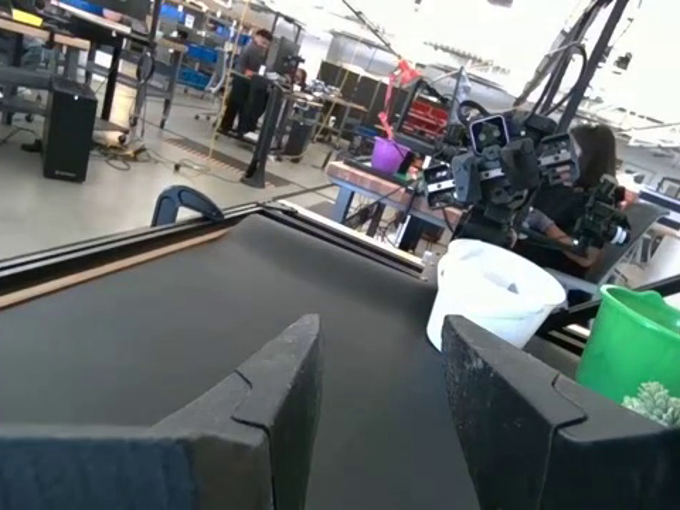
Estimate the camera's range to point column 320, row 463. [metres]
0.33
Which one is farther, camera-wise: point column 118, row 85 or point column 152, row 199?
point column 118, row 85
What distance separates point column 118, row 216 from the camera? [metres]
2.82
Can you measure point column 495, row 291 to point column 152, row 199? [metres]
3.18
Range to point column 10, row 408? [metres]
0.29
Which lies at a shorter distance from the camera: point column 121, row 80 or point column 495, row 291?
point column 495, row 291
What's the 3D distance point column 121, row 80 to point column 320, row 463? [metres]
5.03
